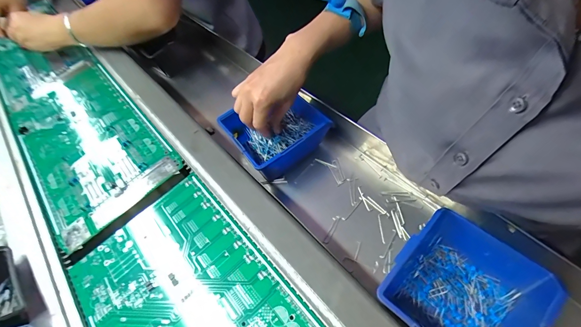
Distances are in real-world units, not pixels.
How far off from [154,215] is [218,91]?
38.6cm

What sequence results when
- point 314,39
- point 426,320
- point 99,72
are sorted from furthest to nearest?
point 99,72 > point 314,39 > point 426,320

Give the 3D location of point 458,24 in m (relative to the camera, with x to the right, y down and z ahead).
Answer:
(0.124, -0.103, 0.219)

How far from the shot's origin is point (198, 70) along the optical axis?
2.109 feet

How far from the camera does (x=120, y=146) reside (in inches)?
18.25

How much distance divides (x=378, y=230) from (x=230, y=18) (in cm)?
67.6

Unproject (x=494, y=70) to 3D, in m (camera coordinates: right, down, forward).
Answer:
(0.144, -0.065, 0.209)

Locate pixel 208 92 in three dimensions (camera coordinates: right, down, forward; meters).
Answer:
(-0.185, -0.161, 0.670)

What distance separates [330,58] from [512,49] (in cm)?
24.6

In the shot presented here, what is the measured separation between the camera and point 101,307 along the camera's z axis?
1.084 feet

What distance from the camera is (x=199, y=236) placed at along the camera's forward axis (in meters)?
0.35

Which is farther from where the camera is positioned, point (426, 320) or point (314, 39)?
point (314, 39)

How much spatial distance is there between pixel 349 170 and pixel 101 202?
0.35 metres

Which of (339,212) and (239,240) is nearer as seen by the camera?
(239,240)

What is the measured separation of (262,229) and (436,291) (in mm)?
200

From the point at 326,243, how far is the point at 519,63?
0.27m

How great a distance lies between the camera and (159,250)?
0.36 m

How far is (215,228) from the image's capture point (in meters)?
0.36

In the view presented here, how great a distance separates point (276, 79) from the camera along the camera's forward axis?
0.36 m

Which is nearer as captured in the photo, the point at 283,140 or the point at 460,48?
the point at 460,48

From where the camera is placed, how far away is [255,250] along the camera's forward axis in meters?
0.33

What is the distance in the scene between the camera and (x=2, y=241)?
0.41 m

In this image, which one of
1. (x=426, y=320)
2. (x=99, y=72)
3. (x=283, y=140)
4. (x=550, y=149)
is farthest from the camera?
(x=99, y=72)
